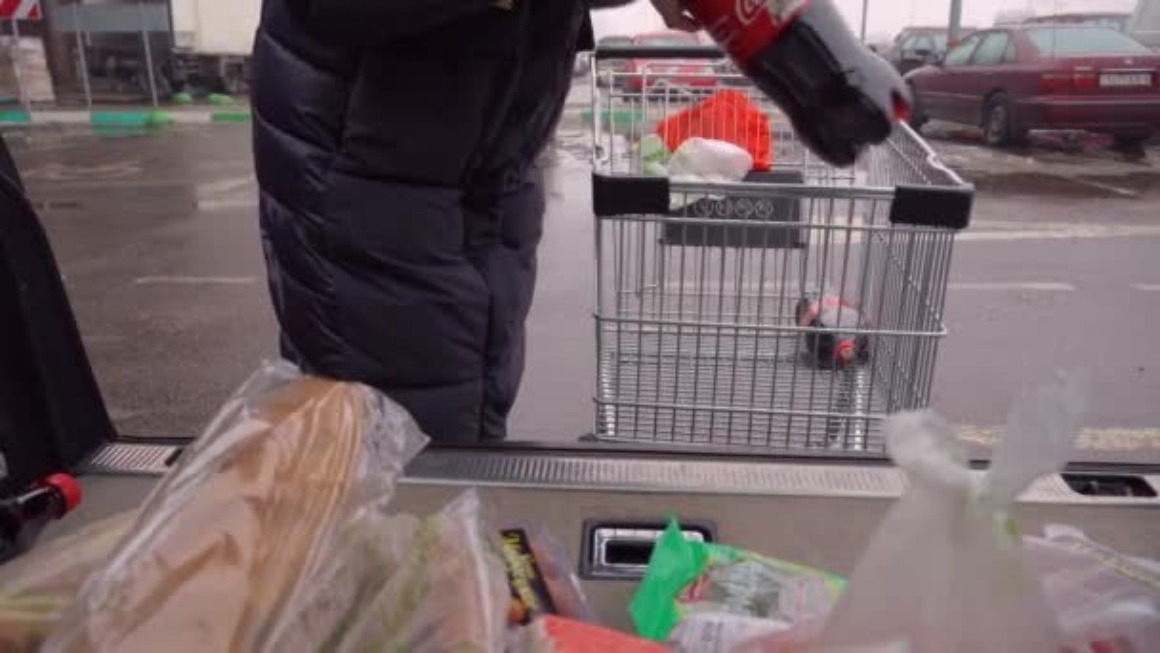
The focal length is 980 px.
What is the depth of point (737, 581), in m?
0.930
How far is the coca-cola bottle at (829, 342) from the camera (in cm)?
198.5
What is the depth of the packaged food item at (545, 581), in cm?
92.7
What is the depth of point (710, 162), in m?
1.916
